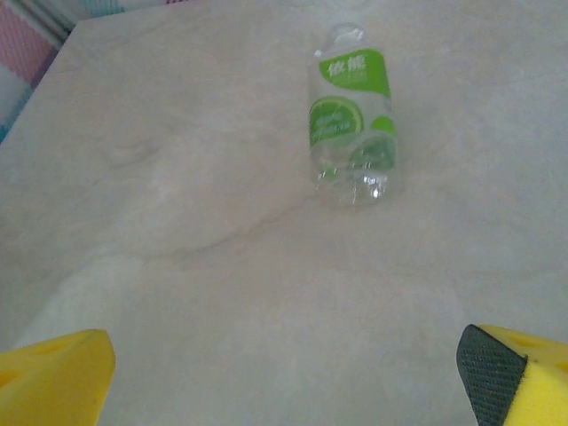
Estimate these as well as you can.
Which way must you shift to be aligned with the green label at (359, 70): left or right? right
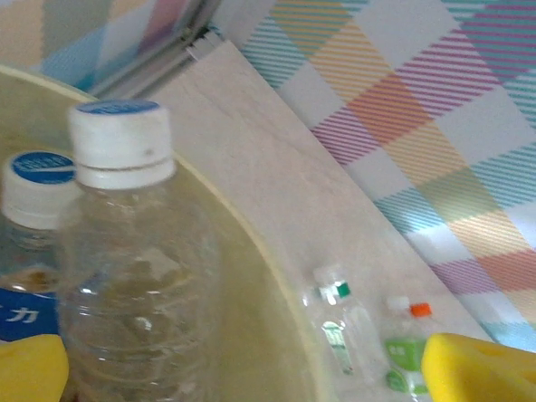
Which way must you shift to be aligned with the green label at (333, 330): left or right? right
